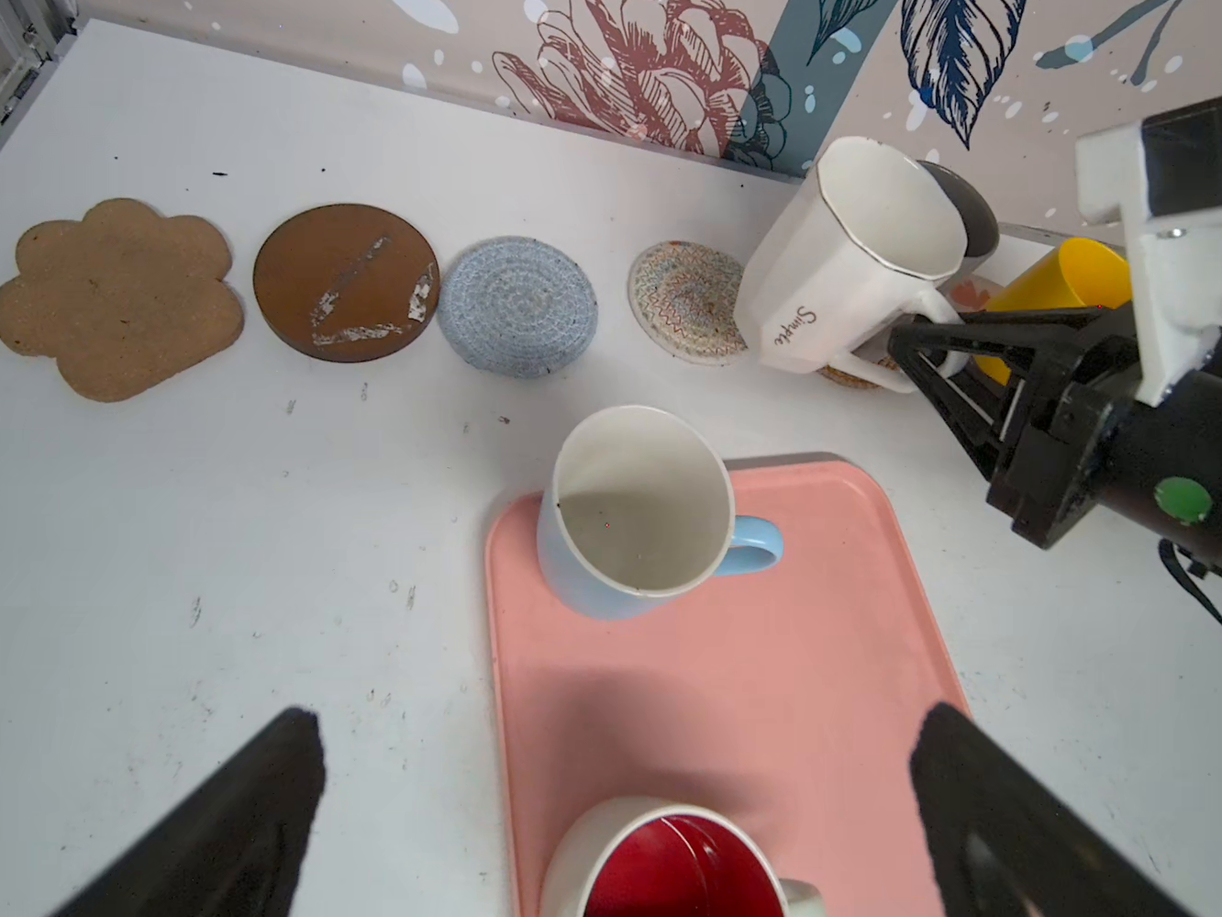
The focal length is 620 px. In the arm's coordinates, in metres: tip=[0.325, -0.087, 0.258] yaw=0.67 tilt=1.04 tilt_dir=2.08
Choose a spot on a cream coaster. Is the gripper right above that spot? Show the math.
Cream coaster: at (684, 299)
Spot straight below the gripper: (475, 773)
Gap right in the picture ≈ 0.121 m
Gap up in the picture ≈ 0.282 m
Picture right, in the arm's axes = (cos(yaw), sin(yaw)) = (cos(0.67), sin(0.67)) = (0.784, 0.621)
Picture up, in the arm's axes = (-sin(yaw), cos(yaw)) = (-0.621, 0.784)
Move = gap right × picture right + gap up × picture up = 0.121 × (0.784, 0.621) + 0.282 × (-0.621, 0.784) = (-0.080, 0.296) m
Goal = tip + move = (0.325, -0.087) + (-0.080, 0.296) = (0.245, 0.209) m
Distance to move = √((-0.080)² + 0.296²) = 0.307 m
Lined up (within 0.02 m)? 0.307 ≥ 0.02, so no
